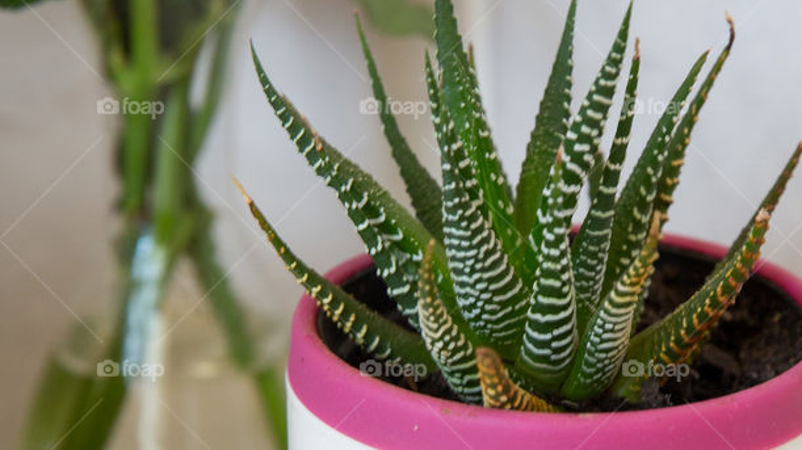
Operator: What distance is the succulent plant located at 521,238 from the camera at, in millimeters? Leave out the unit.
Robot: 425
